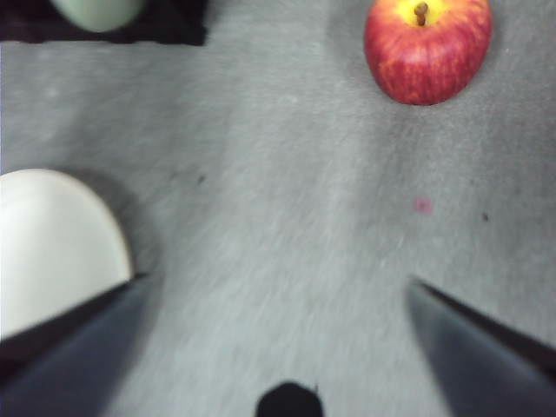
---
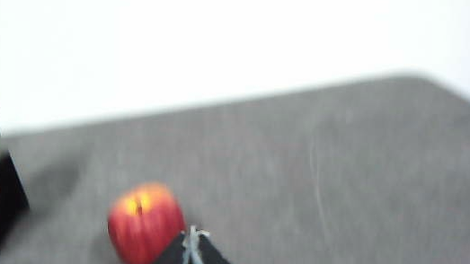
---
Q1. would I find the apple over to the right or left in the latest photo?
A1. left

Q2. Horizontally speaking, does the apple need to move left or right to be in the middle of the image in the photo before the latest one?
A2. left

